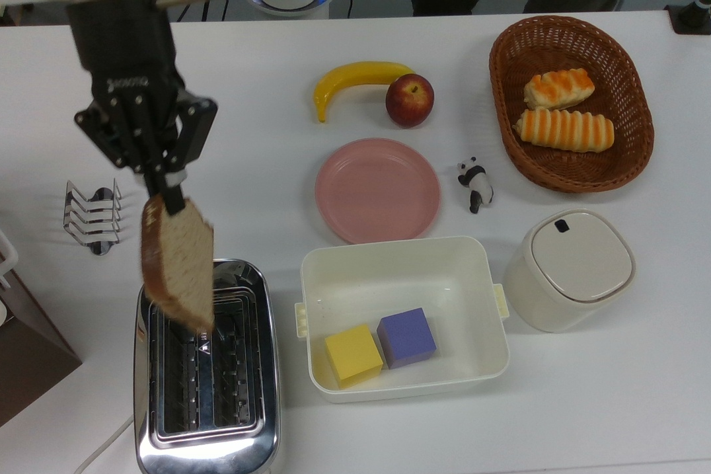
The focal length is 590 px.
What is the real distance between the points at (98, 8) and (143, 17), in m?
0.03
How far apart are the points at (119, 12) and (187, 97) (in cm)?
7.6
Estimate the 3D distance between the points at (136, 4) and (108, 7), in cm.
2.0
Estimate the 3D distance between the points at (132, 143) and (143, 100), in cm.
4.3
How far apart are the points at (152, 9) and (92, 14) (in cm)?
5.0
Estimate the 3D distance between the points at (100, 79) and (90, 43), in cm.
4.5
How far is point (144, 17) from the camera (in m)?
0.44
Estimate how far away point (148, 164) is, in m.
0.51
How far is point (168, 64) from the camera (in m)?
0.46
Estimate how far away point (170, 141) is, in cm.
49.4
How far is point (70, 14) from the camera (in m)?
0.44
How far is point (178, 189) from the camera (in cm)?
50.9
